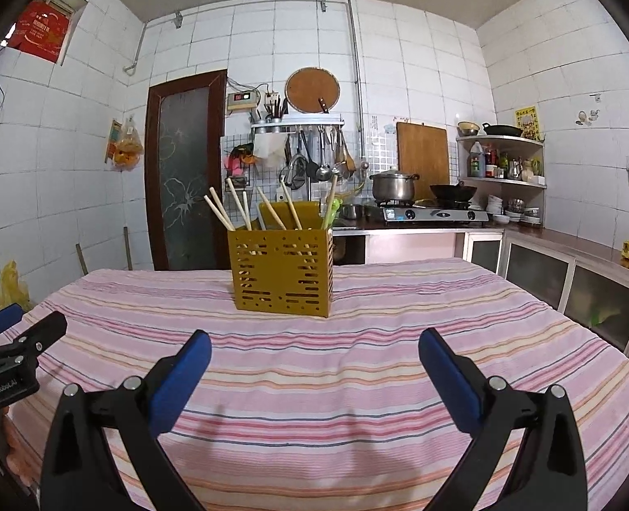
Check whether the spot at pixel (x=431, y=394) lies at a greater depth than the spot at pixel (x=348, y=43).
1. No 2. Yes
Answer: 1
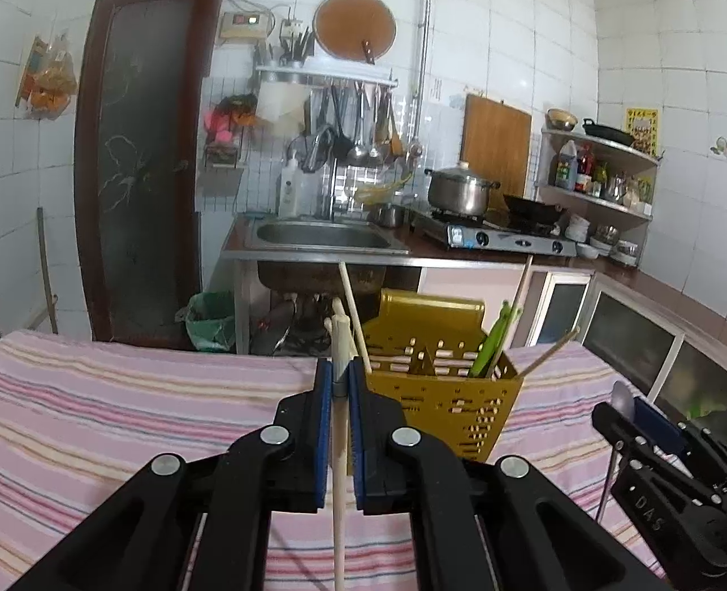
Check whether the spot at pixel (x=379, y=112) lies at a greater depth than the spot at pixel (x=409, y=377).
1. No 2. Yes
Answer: 2
